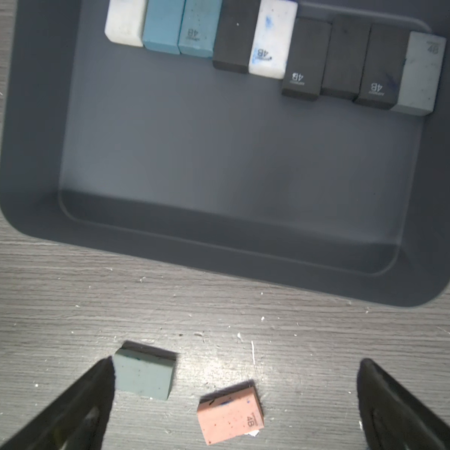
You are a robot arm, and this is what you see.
Which border of the image, left or right, is nearer to the dark eraser at (311, 32)? Return JSON.
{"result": "right"}
If someone pokes the right side of the blue eraser at (204, 19) from the camera's perspective, does it slide farther or closer with respect to the white eraser at (273, 50)? Return JSON.
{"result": "farther"}
To separate the dark eraser at (311, 32) from the blue eraser at (204, 19) by inserting the gripper between them, on which side of the dark eraser at (311, 32) does it enter in the image, right or left? Return JSON.
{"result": "left"}
